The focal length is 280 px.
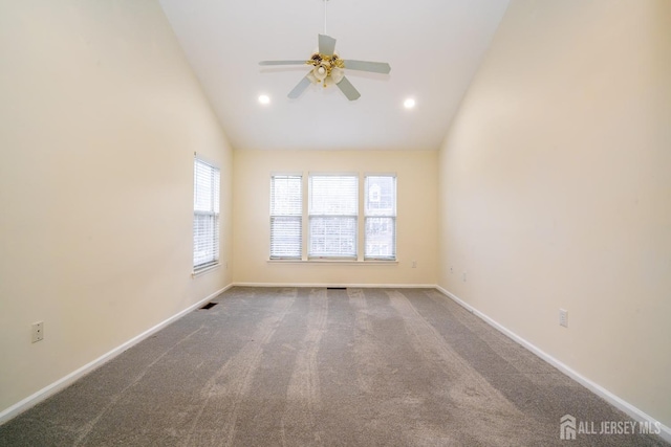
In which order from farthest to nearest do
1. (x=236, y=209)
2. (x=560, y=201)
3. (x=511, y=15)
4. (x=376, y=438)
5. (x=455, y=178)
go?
(x=236, y=209) → (x=455, y=178) → (x=511, y=15) → (x=560, y=201) → (x=376, y=438)

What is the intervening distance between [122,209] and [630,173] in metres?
3.61

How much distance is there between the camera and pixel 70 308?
194cm

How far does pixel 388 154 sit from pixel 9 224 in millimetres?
4567

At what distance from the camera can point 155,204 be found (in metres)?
2.82

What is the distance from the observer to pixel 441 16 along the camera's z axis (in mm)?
3012

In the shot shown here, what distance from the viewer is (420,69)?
11.7 feet

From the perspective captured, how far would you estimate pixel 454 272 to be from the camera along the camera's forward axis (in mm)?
4176

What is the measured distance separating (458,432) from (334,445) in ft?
2.14

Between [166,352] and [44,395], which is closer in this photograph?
[44,395]

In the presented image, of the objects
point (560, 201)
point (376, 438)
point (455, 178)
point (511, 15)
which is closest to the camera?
point (376, 438)

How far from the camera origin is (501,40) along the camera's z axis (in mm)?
2979

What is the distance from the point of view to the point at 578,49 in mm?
1991

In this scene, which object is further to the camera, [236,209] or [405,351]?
[236,209]

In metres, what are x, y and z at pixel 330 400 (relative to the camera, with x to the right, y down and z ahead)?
(-0.03, 1.10, 1.73)

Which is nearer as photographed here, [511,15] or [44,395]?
[44,395]

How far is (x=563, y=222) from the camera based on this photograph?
6.91 ft

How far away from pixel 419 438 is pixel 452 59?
12.6 ft

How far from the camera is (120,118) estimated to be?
2.35 metres

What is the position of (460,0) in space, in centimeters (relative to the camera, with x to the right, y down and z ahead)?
(129, -229, 287)

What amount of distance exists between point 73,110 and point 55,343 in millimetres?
1580

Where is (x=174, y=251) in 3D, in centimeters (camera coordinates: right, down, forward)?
(-182, 32, 317)

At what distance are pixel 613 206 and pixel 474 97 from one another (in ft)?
7.81
